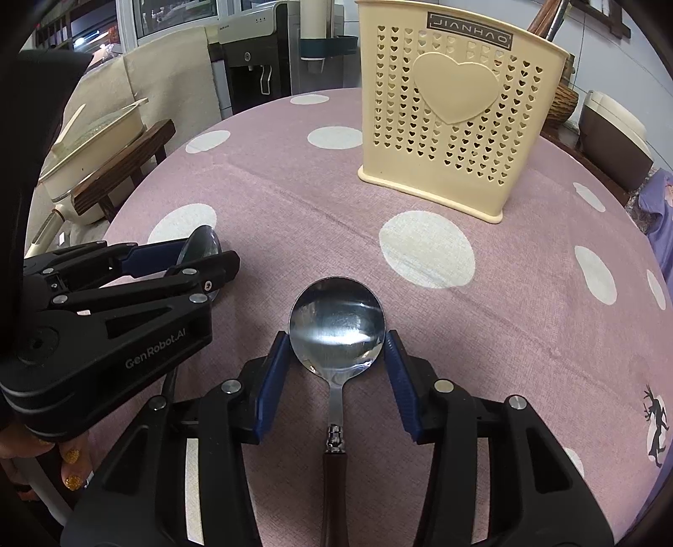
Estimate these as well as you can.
**Say whether the surface at (416, 405) is located less than 4 cm from the camera that shot this.
1) Yes 2) No**
2)

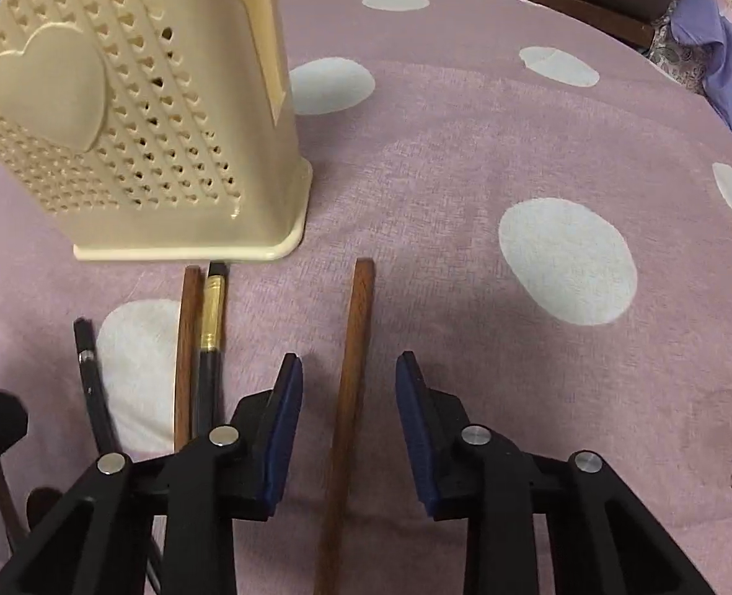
**Say whether the surface at (248, 357) is located less than 20 cm from the camera that shot this.
1) Yes 2) No**
1)

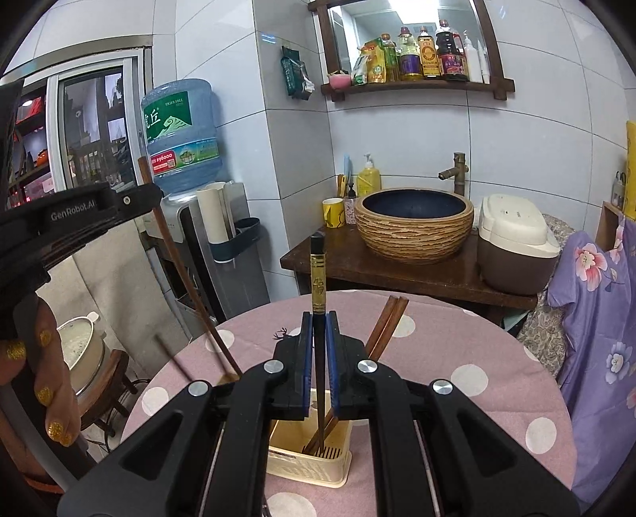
**Say whether the surface at (285, 187) is located less than 40 cm from the camera that shot this.
1) No 2) Yes**
1)

